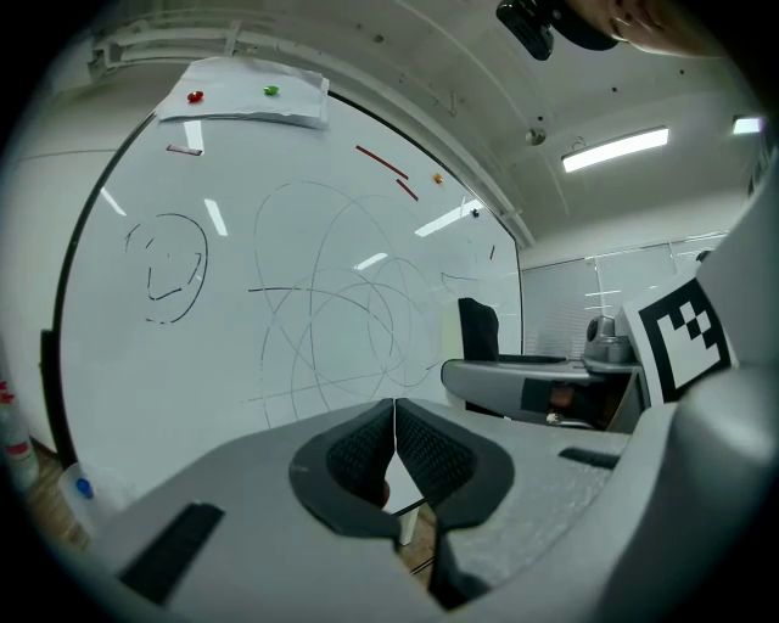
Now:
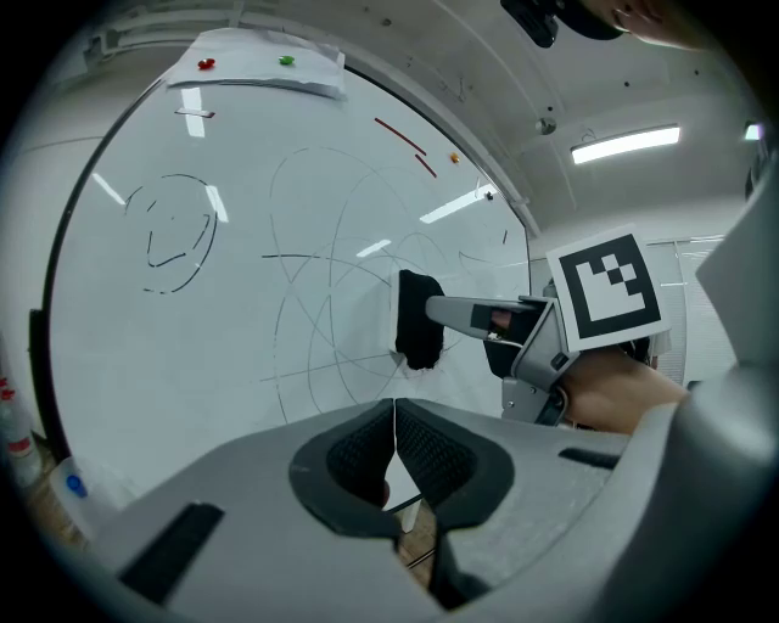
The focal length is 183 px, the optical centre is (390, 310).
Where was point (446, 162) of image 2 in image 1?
[428, 183]
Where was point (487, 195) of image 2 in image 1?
[472, 212]
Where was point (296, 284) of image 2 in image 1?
[279, 314]
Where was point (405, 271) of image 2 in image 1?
moved
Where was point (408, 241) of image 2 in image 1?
[387, 267]
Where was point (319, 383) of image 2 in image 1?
[302, 403]
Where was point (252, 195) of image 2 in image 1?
[238, 233]
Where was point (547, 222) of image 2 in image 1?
[541, 230]
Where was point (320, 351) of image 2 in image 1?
[302, 374]
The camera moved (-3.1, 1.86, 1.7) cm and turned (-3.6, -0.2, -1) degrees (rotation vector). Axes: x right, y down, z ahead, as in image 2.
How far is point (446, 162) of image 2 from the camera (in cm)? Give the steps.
Match in image 1: (428, 183)
Lens distortion: too large to triangulate
Depth by eye: about 36.5 cm
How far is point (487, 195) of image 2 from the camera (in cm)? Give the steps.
Match in image 1: (472, 212)
Lens distortion: too large to triangulate
Depth by eye: about 48.4 cm
